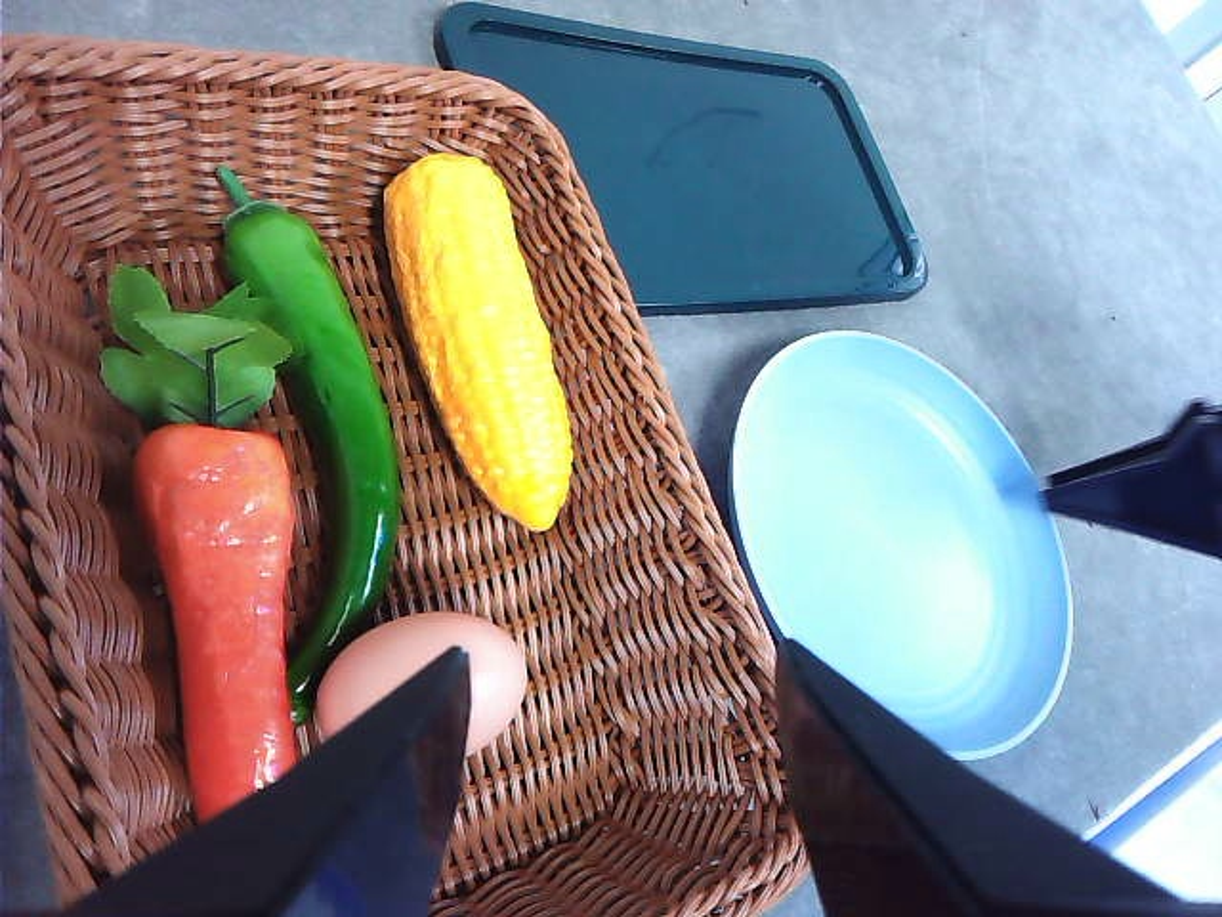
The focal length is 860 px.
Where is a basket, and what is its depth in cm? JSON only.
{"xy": [631, 793], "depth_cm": 29.8}
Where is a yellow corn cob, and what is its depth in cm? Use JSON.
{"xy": [478, 325], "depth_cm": 28.8}
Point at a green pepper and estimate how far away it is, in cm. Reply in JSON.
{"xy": [273, 249], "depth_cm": 27.7}
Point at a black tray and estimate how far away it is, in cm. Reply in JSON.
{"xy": [732, 163], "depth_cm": 47.2}
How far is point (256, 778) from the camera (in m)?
0.222
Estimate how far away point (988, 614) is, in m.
0.440
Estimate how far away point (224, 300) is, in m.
0.251
